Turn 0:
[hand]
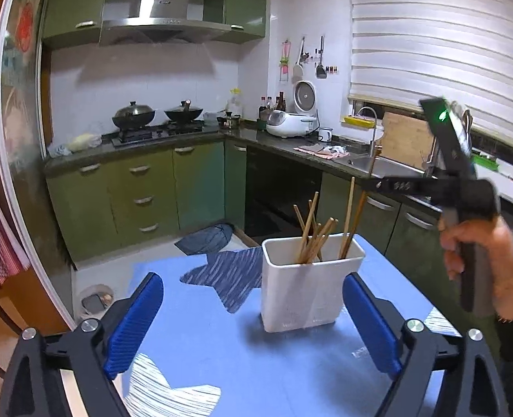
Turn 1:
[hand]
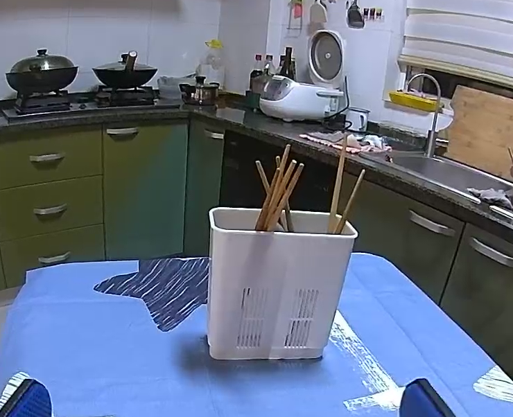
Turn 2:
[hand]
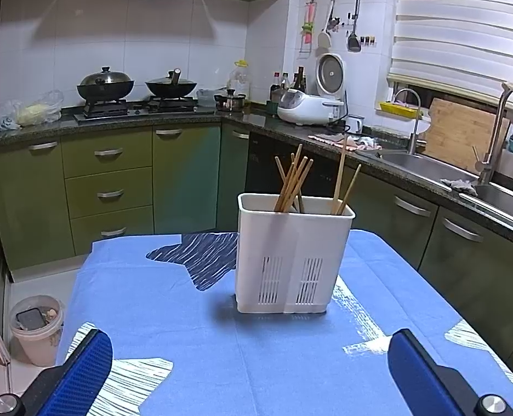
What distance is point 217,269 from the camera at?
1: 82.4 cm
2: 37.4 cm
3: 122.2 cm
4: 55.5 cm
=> 4: 55.5 cm
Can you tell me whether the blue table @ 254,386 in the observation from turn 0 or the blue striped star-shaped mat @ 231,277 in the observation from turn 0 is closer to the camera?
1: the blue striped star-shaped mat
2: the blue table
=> 2: the blue table
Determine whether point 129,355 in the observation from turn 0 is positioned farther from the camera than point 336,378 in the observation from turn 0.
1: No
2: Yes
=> 1: No
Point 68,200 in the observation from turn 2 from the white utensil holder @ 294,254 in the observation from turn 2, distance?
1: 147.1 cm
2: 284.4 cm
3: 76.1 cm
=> 1: 147.1 cm
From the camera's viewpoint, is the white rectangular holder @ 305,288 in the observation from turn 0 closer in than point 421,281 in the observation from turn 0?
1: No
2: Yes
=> 2: Yes
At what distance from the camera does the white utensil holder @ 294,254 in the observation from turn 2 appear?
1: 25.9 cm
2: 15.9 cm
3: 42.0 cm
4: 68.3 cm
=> 3: 42.0 cm
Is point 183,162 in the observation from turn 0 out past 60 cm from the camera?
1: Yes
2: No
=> 1: Yes
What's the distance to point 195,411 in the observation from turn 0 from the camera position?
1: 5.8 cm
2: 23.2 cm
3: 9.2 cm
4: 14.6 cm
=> 2: 23.2 cm
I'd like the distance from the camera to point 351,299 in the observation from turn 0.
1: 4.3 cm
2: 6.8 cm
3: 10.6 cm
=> 3: 10.6 cm
